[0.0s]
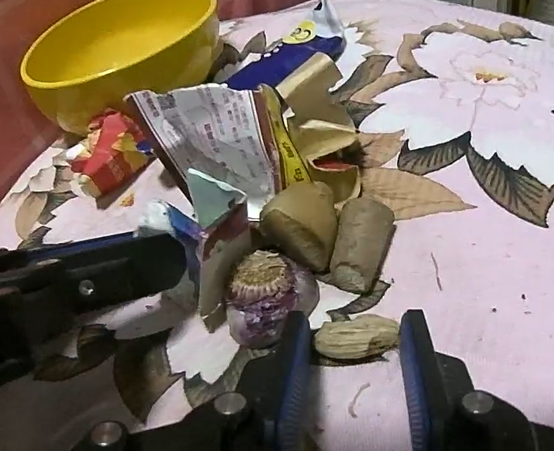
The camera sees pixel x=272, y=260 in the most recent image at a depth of 13.9 cm.
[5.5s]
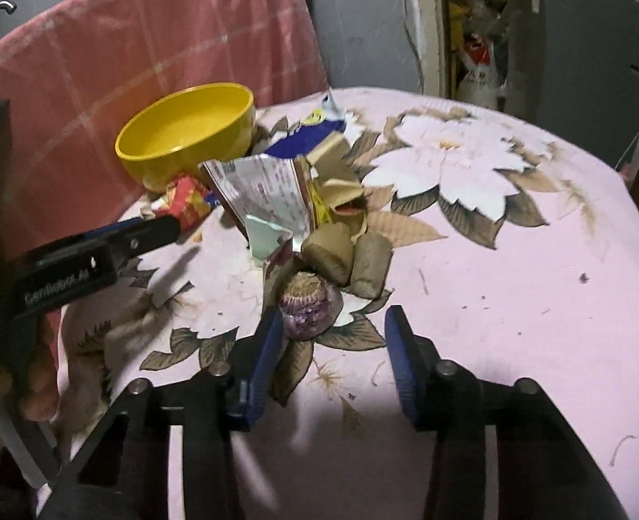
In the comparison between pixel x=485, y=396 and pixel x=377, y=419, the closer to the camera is pixel x=485, y=396.
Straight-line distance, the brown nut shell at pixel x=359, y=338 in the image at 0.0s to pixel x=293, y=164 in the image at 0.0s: 6.5 cm.
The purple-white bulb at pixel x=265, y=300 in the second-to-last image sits 13.0 cm from the camera.
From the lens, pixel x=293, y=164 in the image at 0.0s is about 14.6 cm away.
